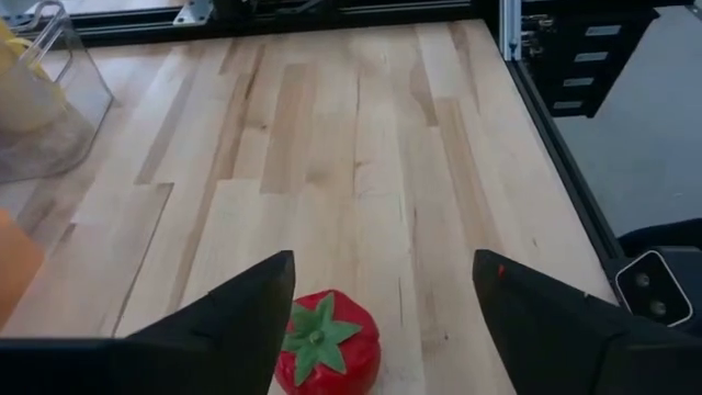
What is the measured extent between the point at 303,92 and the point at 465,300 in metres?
0.296

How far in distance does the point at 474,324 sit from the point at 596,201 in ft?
0.522

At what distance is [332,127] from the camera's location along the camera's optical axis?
38.0 centimetres

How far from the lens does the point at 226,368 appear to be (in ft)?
0.203

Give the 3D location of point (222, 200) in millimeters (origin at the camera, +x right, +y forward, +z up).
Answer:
(-122, 329, 0)

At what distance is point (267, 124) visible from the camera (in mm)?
391

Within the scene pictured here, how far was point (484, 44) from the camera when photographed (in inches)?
18.20

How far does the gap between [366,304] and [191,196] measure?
0.196 m

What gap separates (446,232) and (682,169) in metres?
1.641

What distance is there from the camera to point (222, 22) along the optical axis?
1.661ft

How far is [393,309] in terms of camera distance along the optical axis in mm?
254

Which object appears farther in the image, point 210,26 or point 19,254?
point 210,26

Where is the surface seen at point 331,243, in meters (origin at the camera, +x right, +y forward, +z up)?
(-0.018, 0.292, -0.035)

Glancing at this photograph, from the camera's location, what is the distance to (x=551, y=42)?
52.6 cm

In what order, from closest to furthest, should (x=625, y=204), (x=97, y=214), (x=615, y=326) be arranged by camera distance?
(x=615, y=326)
(x=97, y=214)
(x=625, y=204)

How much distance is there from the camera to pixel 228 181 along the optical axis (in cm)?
34.2
